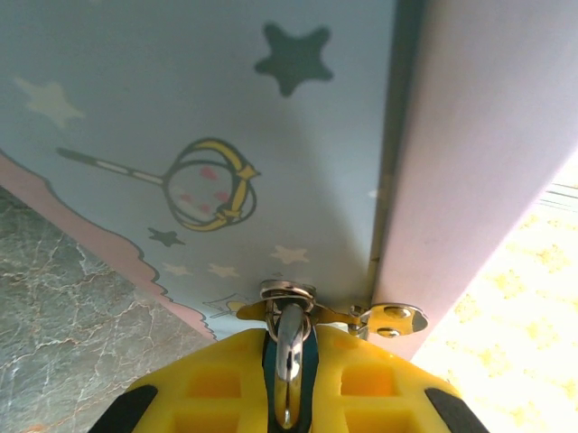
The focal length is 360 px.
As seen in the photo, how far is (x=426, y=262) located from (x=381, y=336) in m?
0.040

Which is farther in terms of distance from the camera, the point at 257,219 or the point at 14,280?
the point at 14,280

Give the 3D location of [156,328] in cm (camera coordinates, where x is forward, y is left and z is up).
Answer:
(16.5, 6.0, -5.2)

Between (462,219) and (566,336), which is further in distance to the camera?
(566,336)

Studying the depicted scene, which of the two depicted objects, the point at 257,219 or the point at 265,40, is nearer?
the point at 265,40

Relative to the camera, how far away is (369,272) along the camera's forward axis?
0.075 metres

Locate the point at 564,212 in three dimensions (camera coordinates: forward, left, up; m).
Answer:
(0.681, -0.541, 0.010)

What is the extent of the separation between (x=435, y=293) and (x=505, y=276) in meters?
0.698

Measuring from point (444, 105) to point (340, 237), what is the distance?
0.101 feet

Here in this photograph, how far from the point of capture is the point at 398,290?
3.15 inches

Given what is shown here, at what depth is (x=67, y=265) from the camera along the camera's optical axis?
0.365 ft

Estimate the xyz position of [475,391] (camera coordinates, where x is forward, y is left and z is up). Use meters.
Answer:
(0.593, -0.322, -0.295)

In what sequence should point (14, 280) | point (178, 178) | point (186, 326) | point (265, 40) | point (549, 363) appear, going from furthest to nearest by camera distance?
1. point (549, 363)
2. point (186, 326)
3. point (14, 280)
4. point (178, 178)
5. point (265, 40)

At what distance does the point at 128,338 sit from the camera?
5.84 inches

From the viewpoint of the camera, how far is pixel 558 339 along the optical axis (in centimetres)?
59.9

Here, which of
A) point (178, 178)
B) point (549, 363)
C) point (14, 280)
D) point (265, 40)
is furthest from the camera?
point (549, 363)

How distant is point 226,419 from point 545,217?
0.814 m

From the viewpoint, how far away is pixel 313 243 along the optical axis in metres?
0.069

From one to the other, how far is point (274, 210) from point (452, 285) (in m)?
0.043

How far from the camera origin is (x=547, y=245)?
2.177 ft

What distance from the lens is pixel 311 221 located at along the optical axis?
2.52 inches

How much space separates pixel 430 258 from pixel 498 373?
0.677 meters

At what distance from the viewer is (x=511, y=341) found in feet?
2.010
